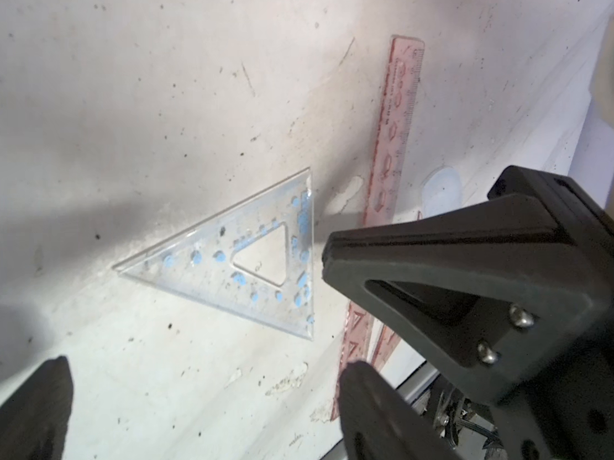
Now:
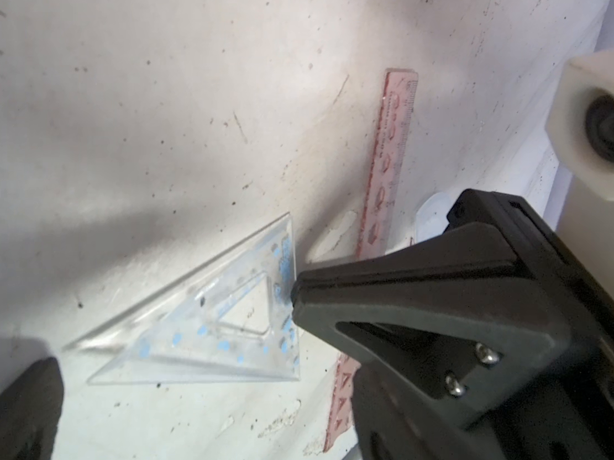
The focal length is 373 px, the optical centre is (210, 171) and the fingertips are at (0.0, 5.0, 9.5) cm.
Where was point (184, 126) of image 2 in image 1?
[195, 72]
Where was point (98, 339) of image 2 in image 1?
[115, 271]
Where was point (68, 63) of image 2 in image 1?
[88, 0]
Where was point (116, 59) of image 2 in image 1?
[132, 1]
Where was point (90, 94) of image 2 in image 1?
[108, 32]
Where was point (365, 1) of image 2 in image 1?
out of view
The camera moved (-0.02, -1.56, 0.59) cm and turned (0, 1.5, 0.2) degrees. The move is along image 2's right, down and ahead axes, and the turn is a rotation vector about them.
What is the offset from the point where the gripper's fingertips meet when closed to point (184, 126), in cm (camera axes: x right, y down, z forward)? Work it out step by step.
In image 1: (195, 72)
Lens distortion: small
With the camera's turn undone = (195, 72) rotated by (0, -1.5, -0.2) degrees = (185, 72)
Shift in y = 72 − 126 = -54 px
Pixels from centre = 72 − 171 = -99 px
Depth = (focal length × move down − pixels from centre × move ahead) ÷ shift = (373 × (-1.56) − (-99) × 0.59) ÷ (-54) = (-581.88 − (-58.41)) ÷ (-54) = -523.47 ÷ (-54) = 9.7 cm
Right of the camera = (x − centre x) × depth ÷ focal length = (184 − 210) × 9.7 ÷ 373 = -0.7 cm
Down from the camera = (y − centre y) × depth ÷ focal length = (126 − 171) × 9.7 ÷ 373 = -1.2 cm
From the fingertips = (right, down, depth) − fingertips = (-0.7, -1.2, 9.7) − (0.0, 5.0, 9.5) = (-0.7, -6.2, 0.2) cm
Is that point where the fingertips would close? no
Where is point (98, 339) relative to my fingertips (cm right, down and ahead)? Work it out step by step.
In image 1: (115, 271)
Lens distortion: small
With the camera's turn undone = (115, 271) rotated by (0, -1.5, -0.2) degrees = (105, 272)
Shift in y = 272 − 339 = -67 px
Pixels from centre = 272 − 171 = 101 px
Depth = (focal length × move down − pixels from centre × move ahead) ÷ shift = (373 × (-1.56) − 101 × 0.59) ÷ (-67) = (-581.88 − 59.59) ÷ (-67) = -641.47 ÷ (-67) = 9.6 cm
Right of the camera ≈ -2.9 cm
Down from the camera ≈ 4.1 cm
From the fingertips = (right, down, depth) − fingertips = (-2.9, 4.1, 9.6) − (0.0, 5.0, 9.5) = (-2.9, -0.9, 0.1) cm
Is that point where the fingertips would close? maybe
